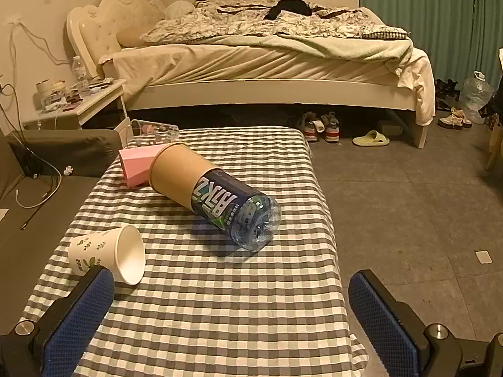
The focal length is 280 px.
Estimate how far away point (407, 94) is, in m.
1.32
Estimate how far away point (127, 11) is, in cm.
178.0
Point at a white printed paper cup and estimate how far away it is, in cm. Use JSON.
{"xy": [117, 249], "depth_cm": 28.4}
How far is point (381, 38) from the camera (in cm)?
122.3
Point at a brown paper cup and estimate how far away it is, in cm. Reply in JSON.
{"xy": [175, 170], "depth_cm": 39.3}
